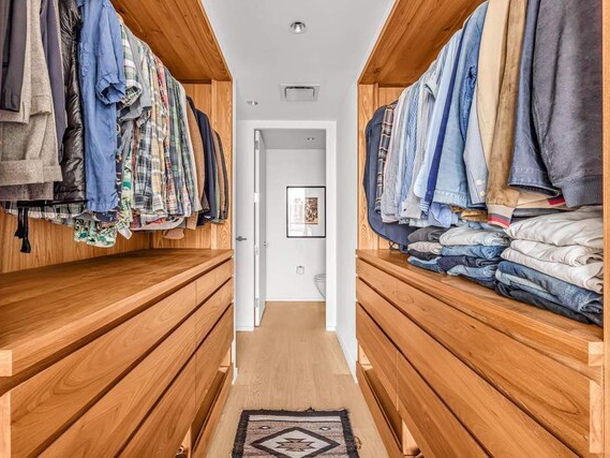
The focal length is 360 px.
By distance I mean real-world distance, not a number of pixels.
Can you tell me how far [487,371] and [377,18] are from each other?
1699 millimetres

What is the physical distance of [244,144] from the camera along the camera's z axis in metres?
3.44

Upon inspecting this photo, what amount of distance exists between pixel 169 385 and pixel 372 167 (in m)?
1.47

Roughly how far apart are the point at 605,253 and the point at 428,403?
0.79m

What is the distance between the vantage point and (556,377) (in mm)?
648

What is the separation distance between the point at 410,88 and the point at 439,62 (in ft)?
1.02

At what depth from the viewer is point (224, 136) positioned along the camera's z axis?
2.35 metres

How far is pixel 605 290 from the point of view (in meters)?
0.56

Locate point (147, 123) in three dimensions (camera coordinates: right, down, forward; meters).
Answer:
(-0.54, -0.36, 1.22)

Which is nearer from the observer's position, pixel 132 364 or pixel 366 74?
pixel 132 364

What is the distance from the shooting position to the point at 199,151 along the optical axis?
1792 mm

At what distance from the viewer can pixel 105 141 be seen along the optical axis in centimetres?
92

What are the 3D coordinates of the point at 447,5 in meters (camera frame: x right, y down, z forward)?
(0.60, -0.95, 1.56)

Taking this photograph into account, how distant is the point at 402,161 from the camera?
4.93ft

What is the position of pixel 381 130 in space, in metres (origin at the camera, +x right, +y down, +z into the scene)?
(0.41, -0.54, 2.00)

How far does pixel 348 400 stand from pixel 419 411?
3.26 feet

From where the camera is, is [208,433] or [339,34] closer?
[208,433]

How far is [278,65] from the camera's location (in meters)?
2.33

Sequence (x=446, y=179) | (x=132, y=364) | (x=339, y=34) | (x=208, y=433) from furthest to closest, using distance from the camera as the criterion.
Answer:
1. (x=339, y=34)
2. (x=208, y=433)
3. (x=446, y=179)
4. (x=132, y=364)

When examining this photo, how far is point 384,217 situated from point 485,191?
0.81 meters

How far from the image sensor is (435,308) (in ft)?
3.64

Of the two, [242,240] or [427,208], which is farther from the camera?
[242,240]

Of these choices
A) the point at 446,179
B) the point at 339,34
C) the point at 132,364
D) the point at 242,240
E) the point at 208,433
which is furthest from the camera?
the point at 242,240
